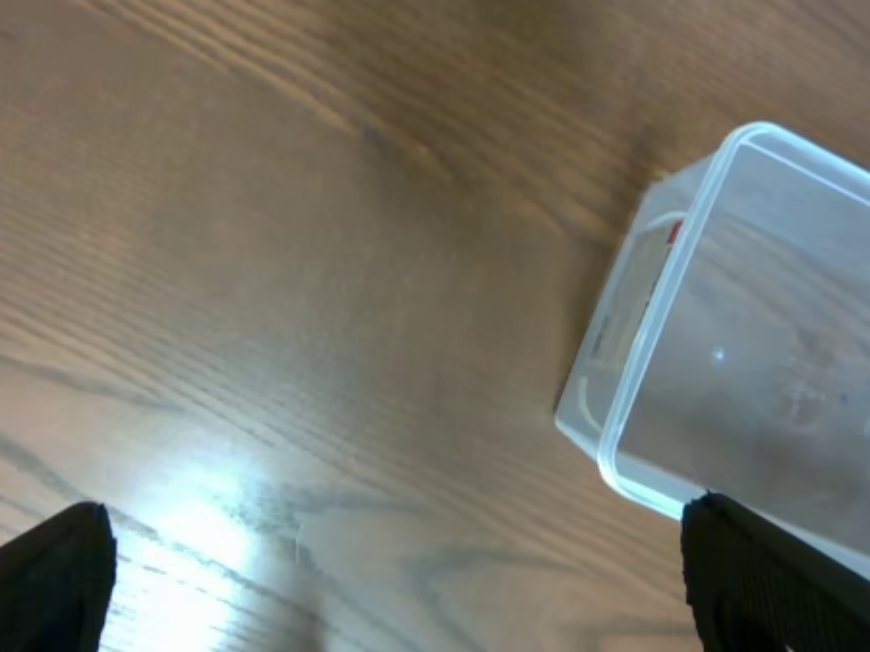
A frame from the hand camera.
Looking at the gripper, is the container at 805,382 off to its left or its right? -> To bring the tool in line with the container at 805,382, nudge it right.
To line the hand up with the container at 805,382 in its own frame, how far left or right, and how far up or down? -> The sideways and vertical offset from the gripper's axis to the container at 805,382 is 24.6 cm to the right and 14.7 cm down.
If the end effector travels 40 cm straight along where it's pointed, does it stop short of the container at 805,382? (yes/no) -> no
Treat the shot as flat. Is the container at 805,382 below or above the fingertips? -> The container at 805,382 appears above the fingertips in the shot.
